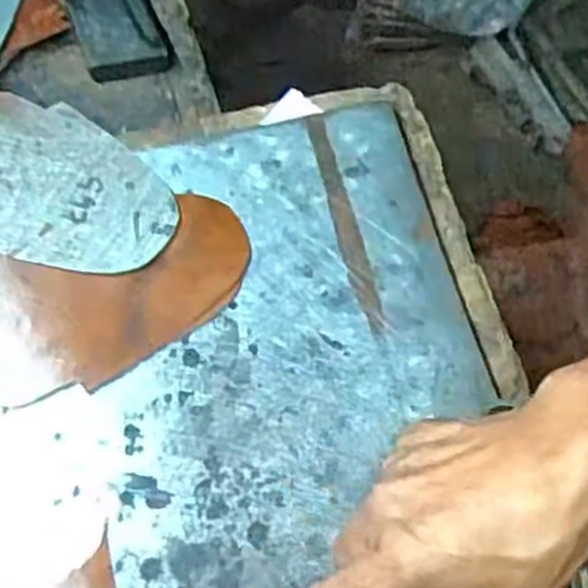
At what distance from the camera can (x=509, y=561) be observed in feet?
1.03

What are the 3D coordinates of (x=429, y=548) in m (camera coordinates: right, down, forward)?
(0.051, 0.097, 0.317)

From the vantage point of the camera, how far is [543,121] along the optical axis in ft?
5.62

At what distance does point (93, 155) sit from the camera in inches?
19.15

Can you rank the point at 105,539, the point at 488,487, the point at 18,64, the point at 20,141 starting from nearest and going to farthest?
the point at 488,487, the point at 105,539, the point at 20,141, the point at 18,64

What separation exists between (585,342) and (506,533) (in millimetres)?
1169

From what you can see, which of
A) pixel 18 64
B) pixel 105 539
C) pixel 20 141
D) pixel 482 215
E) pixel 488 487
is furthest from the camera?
pixel 482 215

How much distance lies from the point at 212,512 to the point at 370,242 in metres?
0.17

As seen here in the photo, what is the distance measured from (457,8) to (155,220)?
1.28 m

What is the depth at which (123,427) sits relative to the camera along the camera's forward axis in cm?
42.0

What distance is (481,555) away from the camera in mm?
314

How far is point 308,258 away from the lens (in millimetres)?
463

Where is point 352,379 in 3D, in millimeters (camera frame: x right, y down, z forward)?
(30, 44, 433)

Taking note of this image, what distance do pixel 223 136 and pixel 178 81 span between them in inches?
3.43

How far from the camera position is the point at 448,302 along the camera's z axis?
452 mm

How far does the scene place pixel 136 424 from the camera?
1.382 ft

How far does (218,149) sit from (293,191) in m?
0.05

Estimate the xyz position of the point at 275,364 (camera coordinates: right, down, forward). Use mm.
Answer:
(-10, 37, 437)

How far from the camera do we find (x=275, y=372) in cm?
43.5

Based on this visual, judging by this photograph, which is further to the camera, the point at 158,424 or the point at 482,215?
the point at 482,215

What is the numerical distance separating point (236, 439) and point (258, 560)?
6.0 centimetres

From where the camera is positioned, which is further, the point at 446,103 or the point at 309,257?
the point at 446,103

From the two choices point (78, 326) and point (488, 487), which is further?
point (78, 326)
